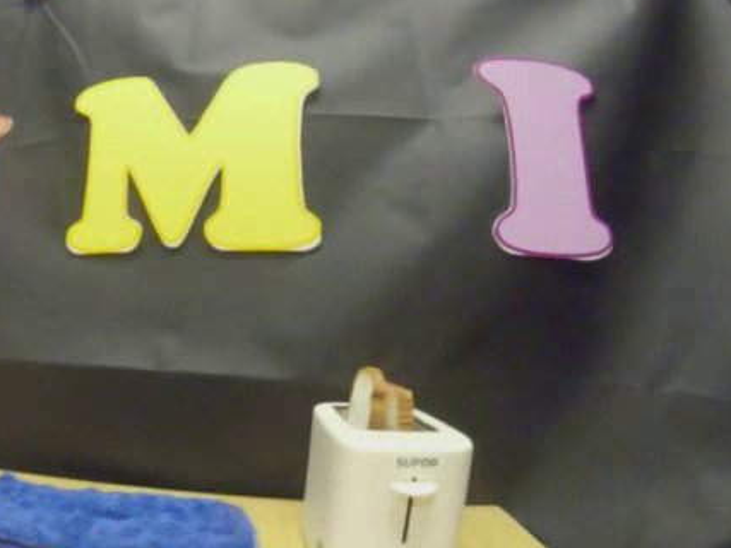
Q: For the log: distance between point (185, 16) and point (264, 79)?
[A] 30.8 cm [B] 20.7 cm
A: [B]
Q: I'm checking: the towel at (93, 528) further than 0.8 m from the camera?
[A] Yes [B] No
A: [B]
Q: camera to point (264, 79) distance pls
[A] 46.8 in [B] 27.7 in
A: [B]
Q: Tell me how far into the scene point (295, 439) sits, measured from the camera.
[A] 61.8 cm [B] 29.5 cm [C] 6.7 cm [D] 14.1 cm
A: [A]
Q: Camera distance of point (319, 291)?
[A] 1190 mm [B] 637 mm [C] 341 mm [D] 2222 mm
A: [B]
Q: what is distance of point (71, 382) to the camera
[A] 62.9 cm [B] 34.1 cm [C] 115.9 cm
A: [A]
